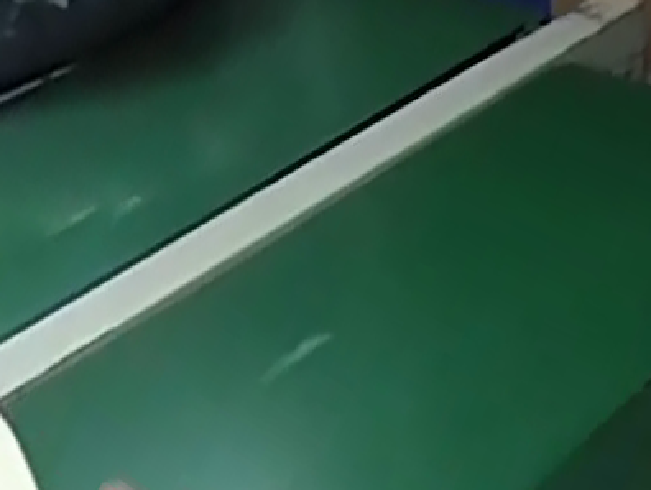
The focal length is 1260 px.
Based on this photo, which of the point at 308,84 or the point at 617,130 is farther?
the point at 308,84

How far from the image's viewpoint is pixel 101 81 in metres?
0.979

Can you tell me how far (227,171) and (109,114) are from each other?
14.9cm

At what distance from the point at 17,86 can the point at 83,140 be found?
106 mm

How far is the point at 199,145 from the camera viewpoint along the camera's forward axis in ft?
3.570

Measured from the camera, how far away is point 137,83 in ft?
3.307

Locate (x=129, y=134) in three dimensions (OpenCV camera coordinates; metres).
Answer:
(-0.157, -0.089, 1.016)

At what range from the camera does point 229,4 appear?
1.010 meters

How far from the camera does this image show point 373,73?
1124mm

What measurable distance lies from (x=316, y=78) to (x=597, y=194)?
1.008 ft

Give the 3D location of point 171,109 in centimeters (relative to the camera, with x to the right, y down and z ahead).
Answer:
(-12.8, -11.3, 105.1)

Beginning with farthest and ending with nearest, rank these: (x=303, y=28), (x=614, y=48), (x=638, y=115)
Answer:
(x=303, y=28), (x=614, y=48), (x=638, y=115)

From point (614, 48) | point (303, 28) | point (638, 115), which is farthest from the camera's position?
point (303, 28)

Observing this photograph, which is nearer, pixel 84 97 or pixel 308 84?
pixel 84 97

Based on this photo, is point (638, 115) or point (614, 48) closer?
point (638, 115)

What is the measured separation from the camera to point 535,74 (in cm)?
87.3

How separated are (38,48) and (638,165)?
1.381ft

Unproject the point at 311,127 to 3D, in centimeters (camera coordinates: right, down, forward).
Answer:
(-1.3, -10.8, 114.8)

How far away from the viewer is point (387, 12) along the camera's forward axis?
1.073 meters

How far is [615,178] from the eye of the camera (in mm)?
887

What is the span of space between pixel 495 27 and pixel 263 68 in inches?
8.36

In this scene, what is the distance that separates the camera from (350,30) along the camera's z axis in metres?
1.074

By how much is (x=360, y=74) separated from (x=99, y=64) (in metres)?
0.260
